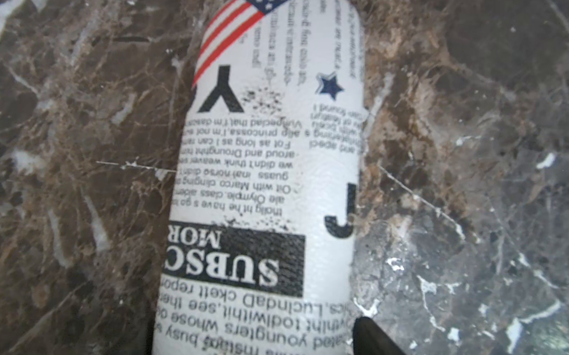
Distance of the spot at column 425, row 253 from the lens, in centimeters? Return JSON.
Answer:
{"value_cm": 12.0}
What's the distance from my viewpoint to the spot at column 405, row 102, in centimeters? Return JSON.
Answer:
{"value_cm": 13.0}
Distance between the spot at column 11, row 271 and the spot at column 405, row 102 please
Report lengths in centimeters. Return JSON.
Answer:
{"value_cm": 18.3}
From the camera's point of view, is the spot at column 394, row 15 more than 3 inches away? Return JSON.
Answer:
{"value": true}
